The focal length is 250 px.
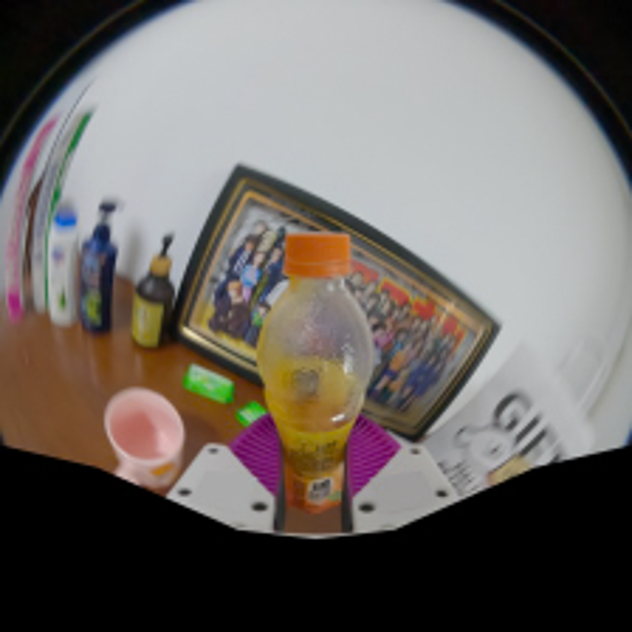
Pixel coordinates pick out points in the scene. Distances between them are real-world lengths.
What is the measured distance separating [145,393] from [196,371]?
6.33 inches

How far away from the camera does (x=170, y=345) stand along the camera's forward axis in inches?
16.39

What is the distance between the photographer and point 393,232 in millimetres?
446

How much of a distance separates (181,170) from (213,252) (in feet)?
0.757

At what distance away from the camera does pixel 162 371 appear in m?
0.359

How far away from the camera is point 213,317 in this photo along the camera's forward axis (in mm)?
432

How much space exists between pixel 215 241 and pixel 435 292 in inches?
16.13

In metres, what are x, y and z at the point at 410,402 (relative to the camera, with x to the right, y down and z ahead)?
(0.205, 0.193, 0.493)

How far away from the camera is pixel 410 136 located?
0.369 meters

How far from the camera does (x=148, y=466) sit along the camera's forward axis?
0.156 meters

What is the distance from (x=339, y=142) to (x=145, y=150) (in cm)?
46.9

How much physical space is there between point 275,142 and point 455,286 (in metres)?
0.439

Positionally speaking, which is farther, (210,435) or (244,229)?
(244,229)

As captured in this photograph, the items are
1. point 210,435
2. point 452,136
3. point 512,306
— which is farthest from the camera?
point 512,306

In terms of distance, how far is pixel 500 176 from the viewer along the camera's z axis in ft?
1.222

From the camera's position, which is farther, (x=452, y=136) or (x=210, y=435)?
(x=452, y=136)

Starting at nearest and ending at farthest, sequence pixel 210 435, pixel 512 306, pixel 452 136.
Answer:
1. pixel 210 435
2. pixel 452 136
3. pixel 512 306

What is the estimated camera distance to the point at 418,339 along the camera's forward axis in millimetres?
454

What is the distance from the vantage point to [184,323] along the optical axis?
1.399 ft

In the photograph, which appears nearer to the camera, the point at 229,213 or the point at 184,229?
the point at 229,213

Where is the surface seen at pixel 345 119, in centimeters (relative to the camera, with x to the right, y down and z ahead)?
(5.5, -38.0, 36.4)

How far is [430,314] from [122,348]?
58.4 cm

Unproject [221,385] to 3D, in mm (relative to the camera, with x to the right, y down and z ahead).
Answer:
(-163, 119, 384)
